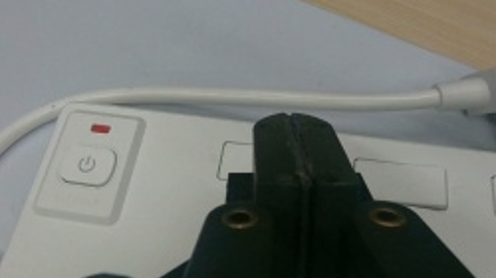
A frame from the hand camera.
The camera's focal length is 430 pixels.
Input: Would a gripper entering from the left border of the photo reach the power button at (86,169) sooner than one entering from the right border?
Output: yes
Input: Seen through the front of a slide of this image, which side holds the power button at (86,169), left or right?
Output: left
